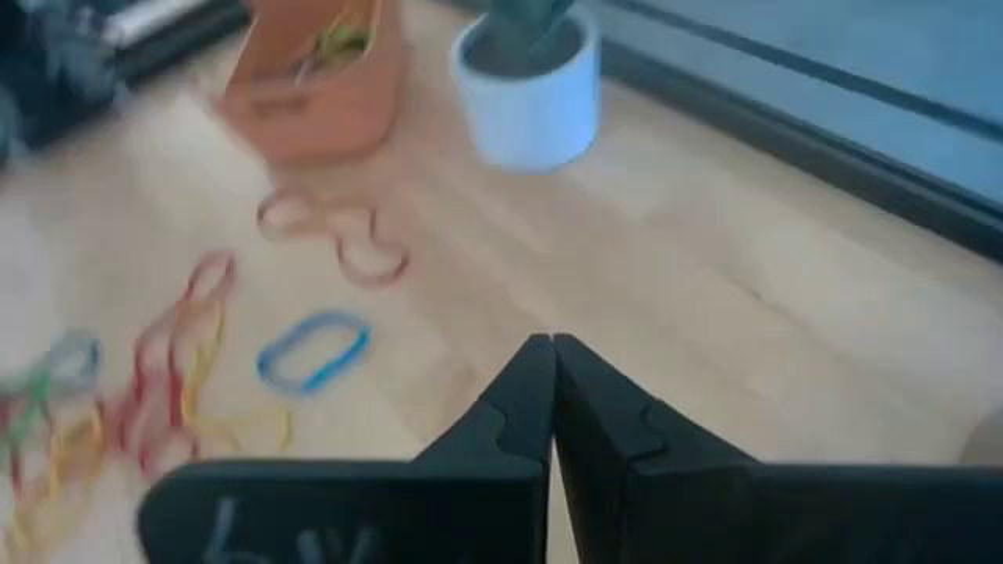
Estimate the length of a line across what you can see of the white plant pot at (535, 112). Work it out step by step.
Physical size ≈ 9.4 cm
Opposite edges: (460, 99), (599, 87)
Apparent size = √((599 − 460)² + (99 − 87)²) = 140 px
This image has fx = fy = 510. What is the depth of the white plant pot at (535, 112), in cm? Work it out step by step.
Distance = focal length × physical size ÷ apparent size = 510 × 9.4 ÷ 140 = 34.2 cm
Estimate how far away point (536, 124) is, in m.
0.335
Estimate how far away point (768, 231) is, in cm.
30.8
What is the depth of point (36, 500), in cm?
28.9
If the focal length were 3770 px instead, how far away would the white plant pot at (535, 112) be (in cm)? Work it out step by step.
Distance = focal length × physical size ÷ apparent size = 3770 × 9.4 ÷ 140 = 253.1 cm
